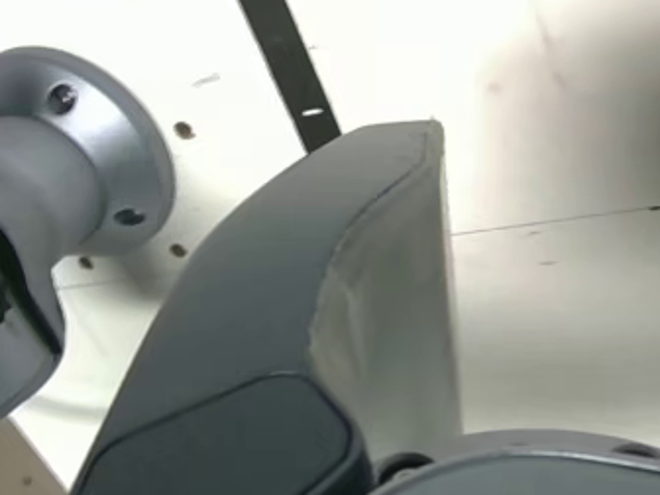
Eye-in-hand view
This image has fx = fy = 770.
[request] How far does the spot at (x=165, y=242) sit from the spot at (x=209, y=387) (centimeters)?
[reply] 32.0
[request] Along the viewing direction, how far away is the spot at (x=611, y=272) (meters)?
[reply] 0.316
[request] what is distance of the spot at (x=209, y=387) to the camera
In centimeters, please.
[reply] 7.7
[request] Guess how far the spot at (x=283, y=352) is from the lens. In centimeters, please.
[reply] 7.8
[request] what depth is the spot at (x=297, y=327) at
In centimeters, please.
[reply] 8.0
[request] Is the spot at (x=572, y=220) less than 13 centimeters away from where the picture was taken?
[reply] No.
